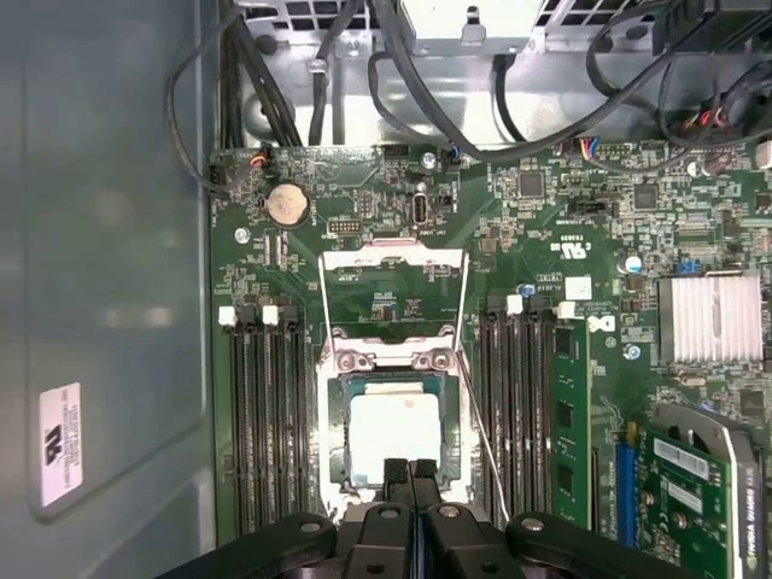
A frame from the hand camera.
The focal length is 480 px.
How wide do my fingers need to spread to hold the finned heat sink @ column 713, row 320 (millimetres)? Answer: ~47 millimetres
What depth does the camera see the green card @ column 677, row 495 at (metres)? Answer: ~0.195 metres
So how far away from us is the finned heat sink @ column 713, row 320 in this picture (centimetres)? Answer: ~23.1 centimetres
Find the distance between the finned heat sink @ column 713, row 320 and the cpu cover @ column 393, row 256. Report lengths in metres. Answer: ~0.159 metres
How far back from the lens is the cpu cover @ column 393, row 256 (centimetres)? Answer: ~23.9 centimetres
